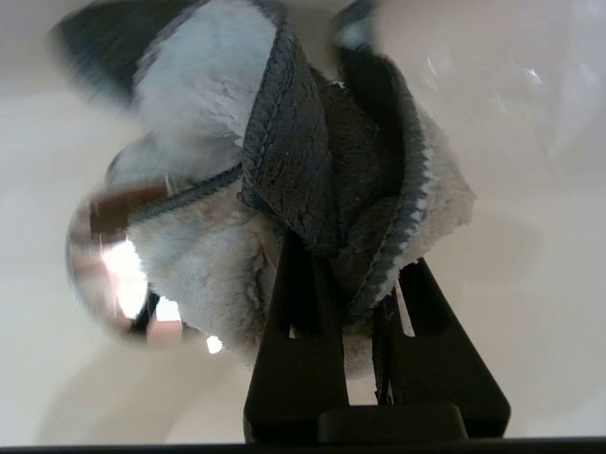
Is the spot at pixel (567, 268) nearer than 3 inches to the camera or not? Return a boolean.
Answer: False
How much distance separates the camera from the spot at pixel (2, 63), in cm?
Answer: I'd say 15.7 centimetres.
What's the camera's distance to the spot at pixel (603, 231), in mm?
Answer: About 154 millimetres.
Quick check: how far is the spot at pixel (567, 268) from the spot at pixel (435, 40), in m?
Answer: The distance is about 0.103 metres.
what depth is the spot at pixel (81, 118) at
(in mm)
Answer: 163 millimetres from the camera.
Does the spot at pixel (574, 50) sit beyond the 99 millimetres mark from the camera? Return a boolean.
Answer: True
